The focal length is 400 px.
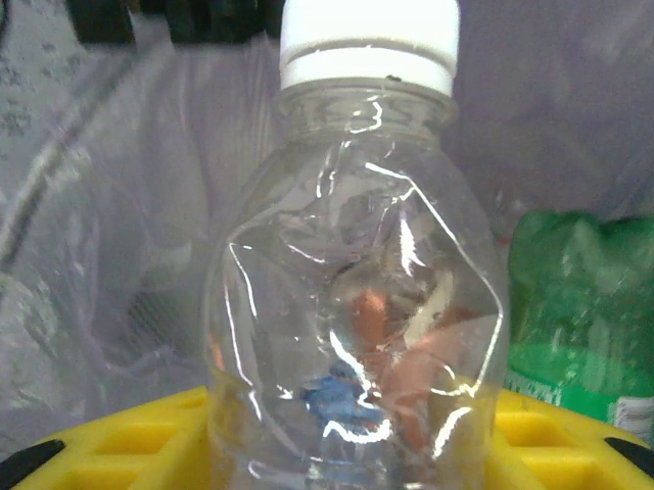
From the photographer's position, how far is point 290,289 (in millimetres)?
64

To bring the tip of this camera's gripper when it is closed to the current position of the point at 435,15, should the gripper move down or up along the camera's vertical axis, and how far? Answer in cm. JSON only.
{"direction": "up", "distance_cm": 7.7}

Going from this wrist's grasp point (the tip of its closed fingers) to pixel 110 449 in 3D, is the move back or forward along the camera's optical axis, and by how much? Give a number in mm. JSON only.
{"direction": "back", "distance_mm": 28}

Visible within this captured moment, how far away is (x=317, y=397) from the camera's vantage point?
0.057 meters

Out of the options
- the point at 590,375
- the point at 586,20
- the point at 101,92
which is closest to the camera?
the point at 586,20

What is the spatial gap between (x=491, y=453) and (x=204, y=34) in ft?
0.314

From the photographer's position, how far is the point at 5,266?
0.129 m

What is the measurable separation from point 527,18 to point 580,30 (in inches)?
0.67

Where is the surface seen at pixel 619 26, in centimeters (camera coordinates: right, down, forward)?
(7.8, -5.9, 10.5)

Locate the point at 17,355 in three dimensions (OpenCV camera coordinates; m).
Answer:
(-0.101, 0.036, 0.128)

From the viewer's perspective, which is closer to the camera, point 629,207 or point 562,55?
point 562,55

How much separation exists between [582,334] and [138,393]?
0.174 metres

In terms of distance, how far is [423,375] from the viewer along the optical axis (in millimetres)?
60

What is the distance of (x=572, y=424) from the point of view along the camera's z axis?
6.7 centimetres

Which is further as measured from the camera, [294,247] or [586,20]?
[586,20]

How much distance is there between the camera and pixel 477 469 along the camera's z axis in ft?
0.203

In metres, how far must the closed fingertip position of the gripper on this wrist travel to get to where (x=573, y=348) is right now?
0.115

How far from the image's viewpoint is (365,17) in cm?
7.0

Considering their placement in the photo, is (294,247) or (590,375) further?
(590,375)

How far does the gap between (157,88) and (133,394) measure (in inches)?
4.44

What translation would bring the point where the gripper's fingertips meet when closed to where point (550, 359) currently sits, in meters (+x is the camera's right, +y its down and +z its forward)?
(0.088, 0.011, 0.066)

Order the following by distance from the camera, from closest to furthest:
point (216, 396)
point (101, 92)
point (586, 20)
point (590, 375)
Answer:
point (216, 396) < point (586, 20) < point (101, 92) < point (590, 375)

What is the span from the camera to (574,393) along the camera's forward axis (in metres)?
0.152

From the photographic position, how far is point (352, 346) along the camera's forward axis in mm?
60

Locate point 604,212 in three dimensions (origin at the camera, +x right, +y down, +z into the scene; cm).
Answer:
(12.3, -1.5, 17.7)

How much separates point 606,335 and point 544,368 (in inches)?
1.03

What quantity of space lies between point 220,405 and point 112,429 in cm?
2.2
